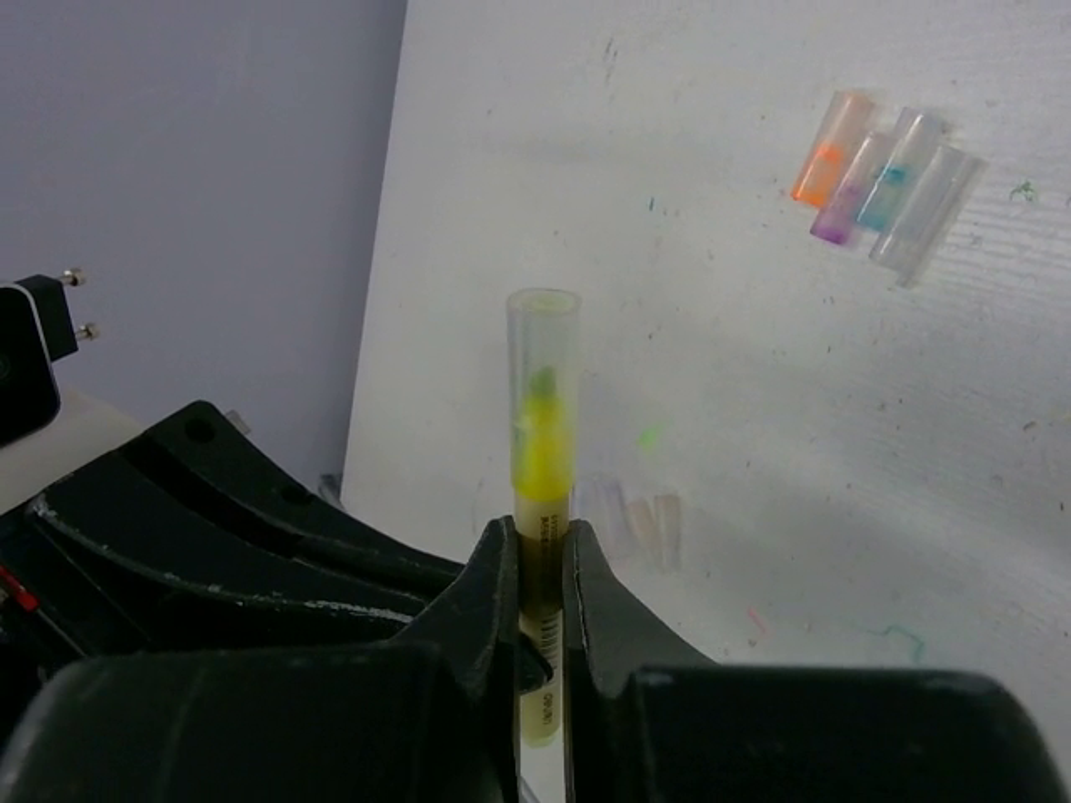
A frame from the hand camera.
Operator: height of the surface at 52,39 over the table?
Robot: 0.240 metres.
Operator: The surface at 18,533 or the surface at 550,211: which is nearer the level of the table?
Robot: The surface at 550,211.
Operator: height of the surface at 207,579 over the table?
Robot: 0.202 metres.
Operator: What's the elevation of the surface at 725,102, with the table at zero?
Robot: 0.000 metres.
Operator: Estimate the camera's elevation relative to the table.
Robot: 0.226 metres.
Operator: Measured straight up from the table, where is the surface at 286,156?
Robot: 0.074 metres.
